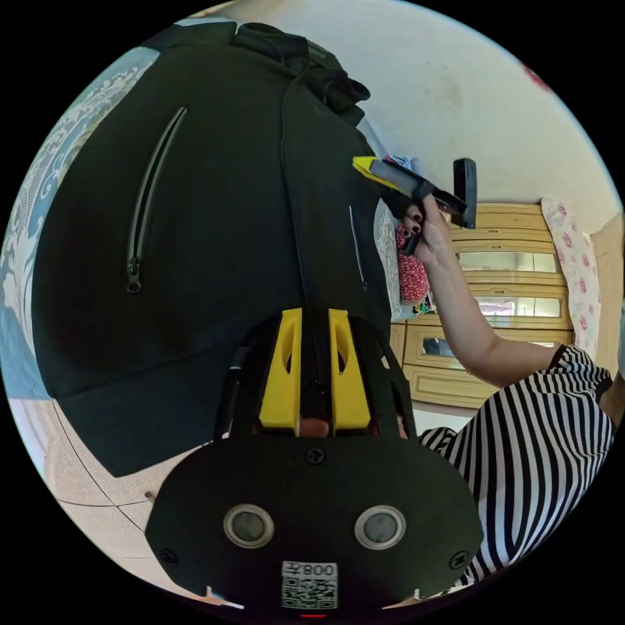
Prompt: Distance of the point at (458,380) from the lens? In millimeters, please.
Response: 1669 millimeters.

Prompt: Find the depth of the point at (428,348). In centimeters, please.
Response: 187.0 centimeters.

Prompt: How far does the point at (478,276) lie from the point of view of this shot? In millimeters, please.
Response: 1463 millimeters.

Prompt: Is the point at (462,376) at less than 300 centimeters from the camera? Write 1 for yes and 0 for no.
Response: 1

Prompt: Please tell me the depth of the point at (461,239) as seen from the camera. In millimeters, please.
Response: 1488 millimeters.

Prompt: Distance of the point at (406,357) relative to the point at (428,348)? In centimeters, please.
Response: 28.7 centimeters.

